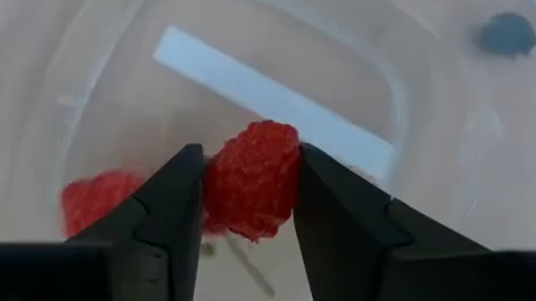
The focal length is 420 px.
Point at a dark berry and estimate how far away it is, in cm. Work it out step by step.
Position in the image: (506, 37)
Endpoints: (476, 46), (533, 27)
Apparent span = sqrt((533 - 476)^2 + (46 - 27)^2) = 60 px
Real span ≈ 1.9 cm
Depth = focal length * real span / apparent span = 420 * 1.9 / 60 = 13.3 cm
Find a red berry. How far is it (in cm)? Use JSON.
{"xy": [254, 183], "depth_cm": 9.3}
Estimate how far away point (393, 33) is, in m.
0.140
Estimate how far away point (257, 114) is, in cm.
14.2
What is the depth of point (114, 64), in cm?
14.6
